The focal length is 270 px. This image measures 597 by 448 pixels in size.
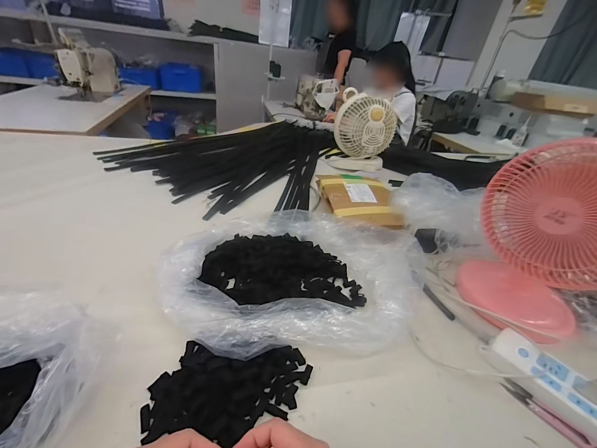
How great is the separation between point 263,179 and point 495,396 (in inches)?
28.82

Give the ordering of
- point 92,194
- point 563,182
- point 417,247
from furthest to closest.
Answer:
point 92,194 → point 417,247 → point 563,182

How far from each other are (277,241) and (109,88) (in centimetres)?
179.8

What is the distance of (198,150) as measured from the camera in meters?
0.996

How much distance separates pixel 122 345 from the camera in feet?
1.044

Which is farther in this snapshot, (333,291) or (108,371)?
(333,291)

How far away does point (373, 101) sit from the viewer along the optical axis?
0.897 meters

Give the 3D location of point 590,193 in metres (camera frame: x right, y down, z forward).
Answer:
(0.394, -0.041, 0.363)

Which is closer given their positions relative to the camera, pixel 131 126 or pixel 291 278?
pixel 291 278

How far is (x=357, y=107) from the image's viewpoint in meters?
0.913

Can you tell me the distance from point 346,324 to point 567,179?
37.8cm

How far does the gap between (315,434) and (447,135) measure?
6.718ft

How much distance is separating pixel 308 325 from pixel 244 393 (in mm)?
109

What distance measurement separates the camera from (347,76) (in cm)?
242.7

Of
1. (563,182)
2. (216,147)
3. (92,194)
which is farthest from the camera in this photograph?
(216,147)

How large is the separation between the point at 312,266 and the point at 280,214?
0.484 ft

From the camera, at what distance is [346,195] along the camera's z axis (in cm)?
68.9

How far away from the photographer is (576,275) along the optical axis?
0.389 metres

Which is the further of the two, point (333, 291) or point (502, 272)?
point (502, 272)

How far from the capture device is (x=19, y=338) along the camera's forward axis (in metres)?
0.283

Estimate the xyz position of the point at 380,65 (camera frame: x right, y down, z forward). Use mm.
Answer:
(522, -1014, 1720)

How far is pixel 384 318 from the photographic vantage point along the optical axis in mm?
402

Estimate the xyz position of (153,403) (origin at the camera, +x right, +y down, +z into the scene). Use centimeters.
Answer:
(-16.6, 20.6, 31.0)
